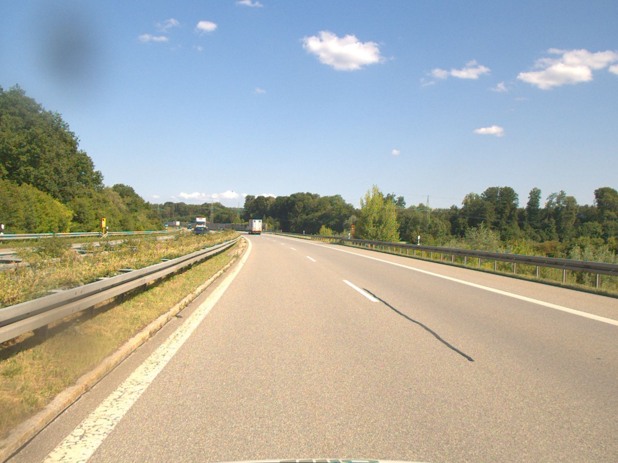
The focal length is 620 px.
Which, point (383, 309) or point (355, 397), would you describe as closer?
point (355, 397)

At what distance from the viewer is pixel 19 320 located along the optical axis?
5882mm

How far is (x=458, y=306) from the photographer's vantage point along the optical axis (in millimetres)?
12950

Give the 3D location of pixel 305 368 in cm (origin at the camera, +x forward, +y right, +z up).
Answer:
(690, -4, -144)

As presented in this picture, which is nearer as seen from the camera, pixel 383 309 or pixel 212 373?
pixel 212 373

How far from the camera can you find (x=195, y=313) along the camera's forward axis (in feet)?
37.6

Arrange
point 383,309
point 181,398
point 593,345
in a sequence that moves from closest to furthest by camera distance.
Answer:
point 181,398, point 593,345, point 383,309

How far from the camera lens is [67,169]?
7249 cm

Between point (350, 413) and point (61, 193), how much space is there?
70749 millimetres

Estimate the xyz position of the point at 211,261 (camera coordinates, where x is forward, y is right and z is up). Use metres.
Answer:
(26.54, -4.17, -1.20)

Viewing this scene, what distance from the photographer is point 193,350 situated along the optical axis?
7900 millimetres

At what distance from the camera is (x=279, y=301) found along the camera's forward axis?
43.8 feet

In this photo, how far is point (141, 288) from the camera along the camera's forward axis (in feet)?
43.0

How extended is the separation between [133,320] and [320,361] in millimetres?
3401

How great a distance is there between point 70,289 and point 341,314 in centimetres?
489

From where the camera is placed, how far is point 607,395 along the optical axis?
5902 mm

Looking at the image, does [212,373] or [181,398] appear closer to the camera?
[181,398]

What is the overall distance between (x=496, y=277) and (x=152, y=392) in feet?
54.1

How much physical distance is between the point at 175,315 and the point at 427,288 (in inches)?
321

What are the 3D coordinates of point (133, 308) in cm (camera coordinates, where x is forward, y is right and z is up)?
(1040, -293, -123)

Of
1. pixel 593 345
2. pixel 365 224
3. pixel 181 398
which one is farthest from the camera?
pixel 365 224

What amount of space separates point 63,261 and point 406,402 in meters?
7.06

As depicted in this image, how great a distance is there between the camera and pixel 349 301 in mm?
13497
